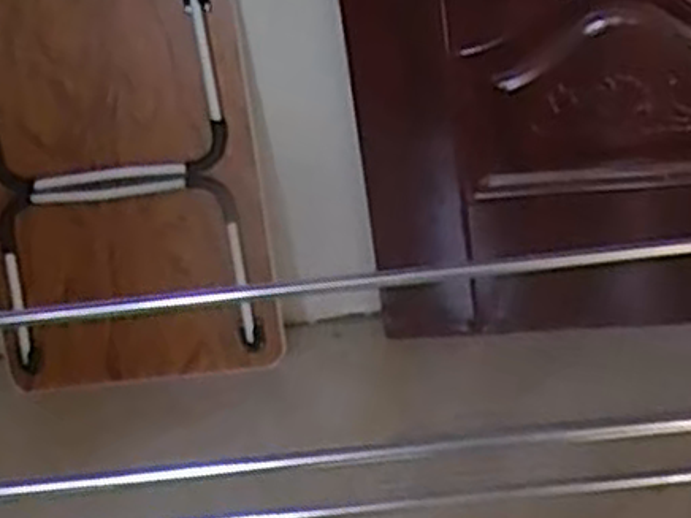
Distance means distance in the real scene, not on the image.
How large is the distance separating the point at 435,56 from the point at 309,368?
578 millimetres

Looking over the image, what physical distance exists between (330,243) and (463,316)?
305 mm

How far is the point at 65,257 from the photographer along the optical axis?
1.782 m

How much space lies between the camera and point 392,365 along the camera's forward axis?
191.6cm

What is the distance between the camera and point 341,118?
1.718 meters

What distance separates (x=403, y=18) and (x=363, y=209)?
30.7cm

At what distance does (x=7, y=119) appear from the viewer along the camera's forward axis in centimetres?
178.2

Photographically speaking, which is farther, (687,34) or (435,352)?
(435,352)

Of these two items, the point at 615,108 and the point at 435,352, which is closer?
the point at 615,108

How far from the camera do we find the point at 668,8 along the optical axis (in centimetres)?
165.3

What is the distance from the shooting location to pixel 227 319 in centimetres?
180.5

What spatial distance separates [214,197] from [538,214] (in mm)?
523

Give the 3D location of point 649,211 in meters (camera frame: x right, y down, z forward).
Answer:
(0.491, -0.077, 1.750)

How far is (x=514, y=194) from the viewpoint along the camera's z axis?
170.6 cm

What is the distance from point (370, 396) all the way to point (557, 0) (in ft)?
2.418

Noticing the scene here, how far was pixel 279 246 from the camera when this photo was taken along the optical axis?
1.787m

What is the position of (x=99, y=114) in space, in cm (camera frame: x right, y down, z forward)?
(-39.4, -23.1, 176.9)

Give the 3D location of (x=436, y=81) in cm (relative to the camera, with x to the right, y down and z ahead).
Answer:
(14.4, -28.0, 171.7)

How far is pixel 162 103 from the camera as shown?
5.766ft

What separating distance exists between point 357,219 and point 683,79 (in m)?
0.547
